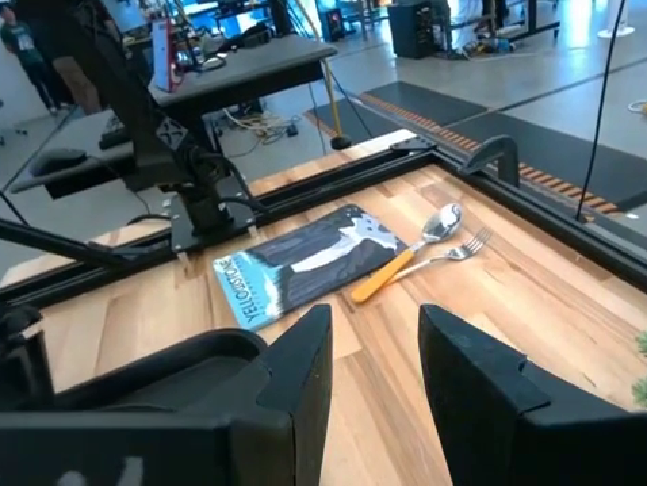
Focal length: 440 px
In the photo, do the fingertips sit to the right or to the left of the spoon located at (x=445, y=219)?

left

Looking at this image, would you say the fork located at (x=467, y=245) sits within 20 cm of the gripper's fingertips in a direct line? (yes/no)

No

